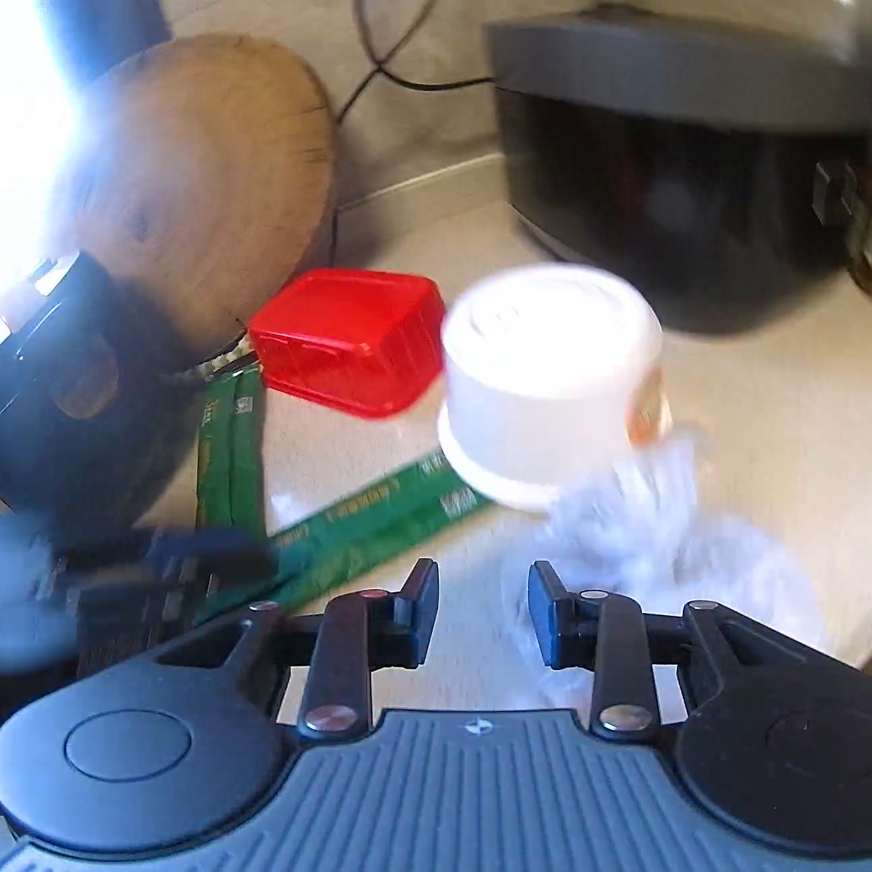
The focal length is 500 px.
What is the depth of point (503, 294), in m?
0.266
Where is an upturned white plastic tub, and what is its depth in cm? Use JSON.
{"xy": [551, 376], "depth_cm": 22.4}
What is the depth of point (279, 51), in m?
0.290
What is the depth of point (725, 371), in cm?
31.2
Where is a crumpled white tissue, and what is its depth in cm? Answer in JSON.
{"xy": [642, 537], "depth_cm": 20.4}
